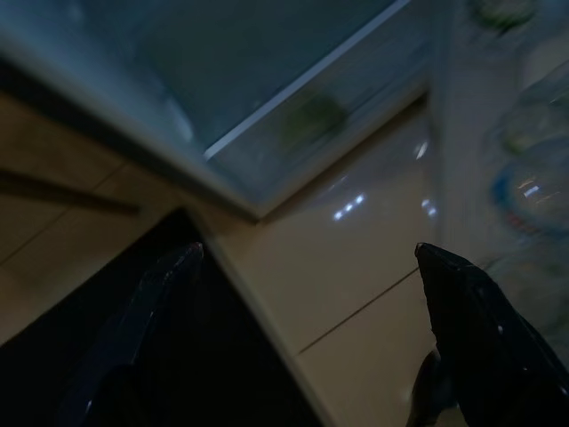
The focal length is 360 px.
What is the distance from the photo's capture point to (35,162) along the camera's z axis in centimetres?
85.8

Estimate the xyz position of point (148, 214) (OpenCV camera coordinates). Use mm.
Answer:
(-296, 3, 773)

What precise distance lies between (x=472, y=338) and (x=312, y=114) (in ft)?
1.526

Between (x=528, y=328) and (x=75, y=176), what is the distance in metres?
0.939

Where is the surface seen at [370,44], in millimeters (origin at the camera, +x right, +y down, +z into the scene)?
(107, -212, 443)

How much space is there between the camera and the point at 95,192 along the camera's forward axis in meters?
0.815

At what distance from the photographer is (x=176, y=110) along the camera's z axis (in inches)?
19.03

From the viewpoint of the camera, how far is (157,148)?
342mm

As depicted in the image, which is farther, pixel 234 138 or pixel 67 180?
pixel 67 180

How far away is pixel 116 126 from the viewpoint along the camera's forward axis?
0.953 feet

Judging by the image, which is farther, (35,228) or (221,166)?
(35,228)

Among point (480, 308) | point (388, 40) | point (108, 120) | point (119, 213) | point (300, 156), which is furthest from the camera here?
point (119, 213)

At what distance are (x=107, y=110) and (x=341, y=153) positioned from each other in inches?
17.95

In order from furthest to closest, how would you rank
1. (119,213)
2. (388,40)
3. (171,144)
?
(119,213) > (388,40) > (171,144)

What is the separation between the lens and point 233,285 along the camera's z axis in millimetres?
694

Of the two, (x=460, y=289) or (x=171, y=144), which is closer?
(x=460, y=289)

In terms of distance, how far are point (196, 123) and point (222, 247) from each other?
11.54 inches

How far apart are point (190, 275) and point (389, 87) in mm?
573

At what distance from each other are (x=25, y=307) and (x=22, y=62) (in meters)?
0.799

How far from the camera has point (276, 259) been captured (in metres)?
0.689

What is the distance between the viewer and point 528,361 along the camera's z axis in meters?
0.064

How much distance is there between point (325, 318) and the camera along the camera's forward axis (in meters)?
0.654

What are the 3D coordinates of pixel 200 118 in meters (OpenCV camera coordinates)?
(-0.117, -0.132, 0.495)
